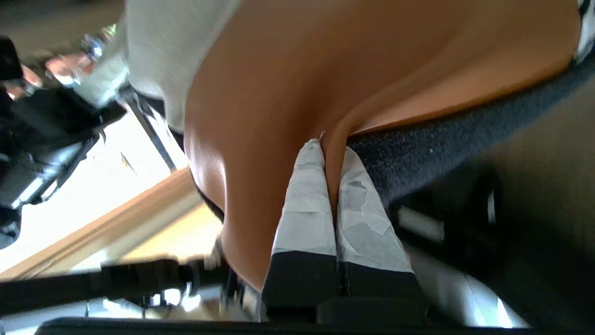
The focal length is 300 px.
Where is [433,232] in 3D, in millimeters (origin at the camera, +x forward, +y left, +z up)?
(417, -190, -89)

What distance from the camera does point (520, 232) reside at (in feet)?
1.276

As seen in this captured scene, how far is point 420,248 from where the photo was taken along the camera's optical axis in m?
0.410

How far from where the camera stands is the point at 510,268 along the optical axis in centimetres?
35.2

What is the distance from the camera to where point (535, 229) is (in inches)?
15.37

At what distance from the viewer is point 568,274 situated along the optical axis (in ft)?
1.120

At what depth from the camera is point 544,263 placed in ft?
1.158

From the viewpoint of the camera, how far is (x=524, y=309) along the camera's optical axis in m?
0.314

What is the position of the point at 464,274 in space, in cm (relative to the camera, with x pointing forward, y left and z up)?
(35.7, -19.9, -12.6)

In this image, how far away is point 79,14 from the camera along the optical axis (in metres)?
0.443

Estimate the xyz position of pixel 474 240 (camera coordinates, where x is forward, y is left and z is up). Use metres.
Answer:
(0.390, -0.231, -0.094)

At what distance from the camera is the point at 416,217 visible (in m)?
0.446
